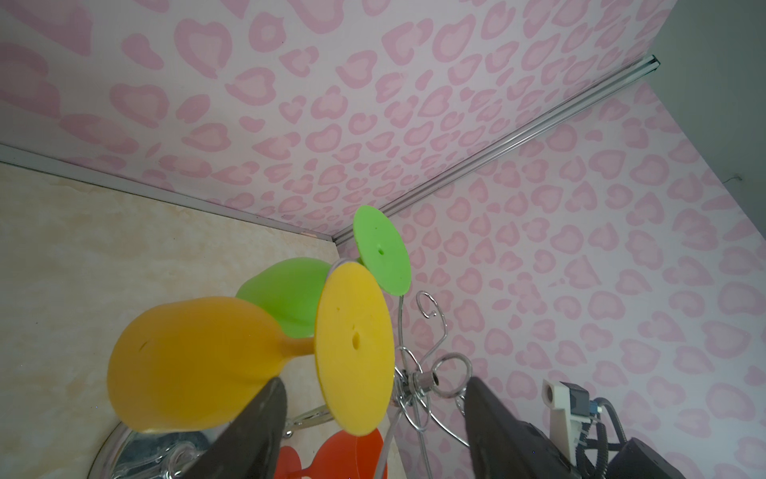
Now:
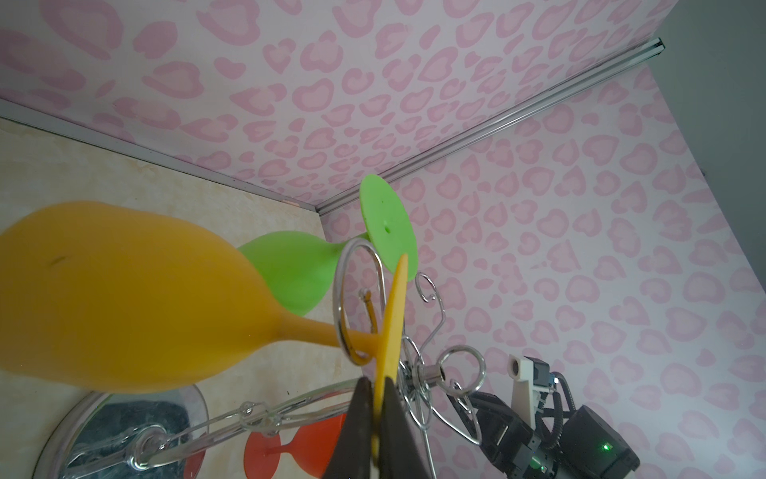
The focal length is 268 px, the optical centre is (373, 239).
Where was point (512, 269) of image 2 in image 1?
[529, 288]
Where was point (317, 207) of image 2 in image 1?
[334, 237]
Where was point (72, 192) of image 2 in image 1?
[125, 236]
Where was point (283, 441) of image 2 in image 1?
[303, 464]
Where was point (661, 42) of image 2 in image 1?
[655, 59]
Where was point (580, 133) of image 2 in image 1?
[585, 150]
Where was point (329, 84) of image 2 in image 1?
[337, 128]
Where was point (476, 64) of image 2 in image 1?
[471, 97]
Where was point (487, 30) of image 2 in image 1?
[477, 69]
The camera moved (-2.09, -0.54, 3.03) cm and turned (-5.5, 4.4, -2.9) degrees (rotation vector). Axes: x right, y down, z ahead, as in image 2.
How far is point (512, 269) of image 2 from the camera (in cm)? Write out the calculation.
Match in image 1: (529, 288)
Lens distortion: small
Corrected for the turn = (529, 288) rotated by (5.5, -4.4, 2.9) degrees = (499, 267)
Disparity in x = 499 - 512 = -13 px
Pixels from centre = 499 - 373 = 126 px
Depth = (focal length · move right - pixels from centre · move ahead) / disparity = (268 · (-2.09) - 126 · 3.03) / (-13) = (-560.12 - 381.78) / (-13) = -941.9 / (-13) = 72.5 cm
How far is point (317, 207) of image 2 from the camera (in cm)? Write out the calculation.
Match in image 1: (334, 237)
Lens distortion: small
Corrected for the turn = (334, 237) rotated by (5.5, -4.4, 2.9) degrees = (313, 208)
Disparity in x = 313 - 317 = -4 px, too small to triangulate
Estimated depth ≈ 89.1 cm
